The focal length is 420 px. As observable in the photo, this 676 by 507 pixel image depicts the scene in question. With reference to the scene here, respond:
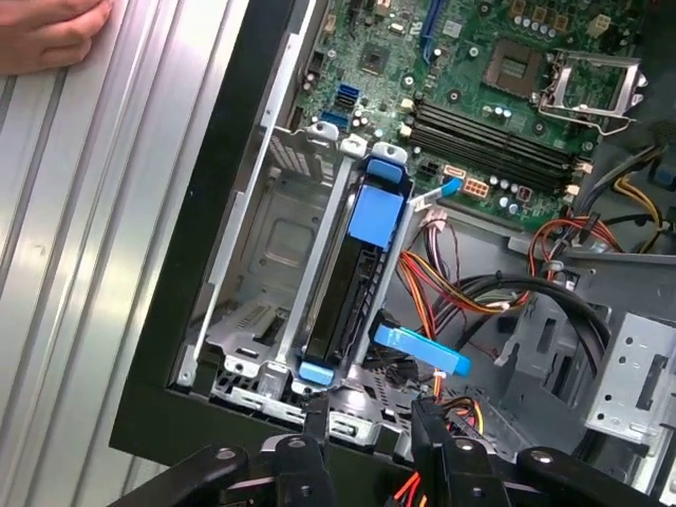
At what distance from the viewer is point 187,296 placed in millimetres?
190

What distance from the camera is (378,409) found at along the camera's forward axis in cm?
22.4

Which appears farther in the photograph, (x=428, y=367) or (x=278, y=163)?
(x=428, y=367)

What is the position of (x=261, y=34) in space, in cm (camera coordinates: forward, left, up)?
(18.5, 3.4, 10.0)

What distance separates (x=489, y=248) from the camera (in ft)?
1.184

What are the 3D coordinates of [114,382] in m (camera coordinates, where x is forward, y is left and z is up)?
(0.369, 0.199, -0.110)

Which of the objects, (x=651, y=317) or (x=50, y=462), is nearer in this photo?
(x=651, y=317)

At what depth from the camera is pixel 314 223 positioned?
1.185ft

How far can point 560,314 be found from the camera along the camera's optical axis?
1.014 ft

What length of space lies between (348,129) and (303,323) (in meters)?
0.190

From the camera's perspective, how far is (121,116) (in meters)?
0.357

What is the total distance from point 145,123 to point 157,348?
0.244m

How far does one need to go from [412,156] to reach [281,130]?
168mm

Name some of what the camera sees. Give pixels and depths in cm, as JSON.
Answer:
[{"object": "open case", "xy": [201, 275], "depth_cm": 19.0}, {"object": "blue-railed disk", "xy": [364, 263], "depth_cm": 21.1}]

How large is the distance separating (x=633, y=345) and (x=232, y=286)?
0.277 metres

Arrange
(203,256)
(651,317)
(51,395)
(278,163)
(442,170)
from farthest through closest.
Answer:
(51,395) → (442,170) → (278,163) → (651,317) → (203,256)

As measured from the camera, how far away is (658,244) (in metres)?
0.354

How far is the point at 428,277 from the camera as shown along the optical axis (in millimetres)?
292
